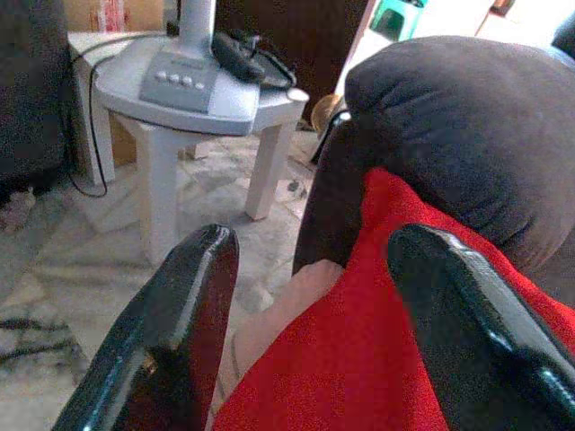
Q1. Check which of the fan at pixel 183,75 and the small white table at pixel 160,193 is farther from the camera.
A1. The small white table

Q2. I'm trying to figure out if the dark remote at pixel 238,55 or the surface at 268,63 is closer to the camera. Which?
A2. The dark remote at pixel 238,55

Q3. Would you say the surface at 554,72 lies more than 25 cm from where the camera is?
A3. Yes

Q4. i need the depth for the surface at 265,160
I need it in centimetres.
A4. 83.6 cm

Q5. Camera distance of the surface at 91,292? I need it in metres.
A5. 0.704 m

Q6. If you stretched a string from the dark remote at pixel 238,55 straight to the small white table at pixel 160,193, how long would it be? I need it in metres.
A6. 0.277 m

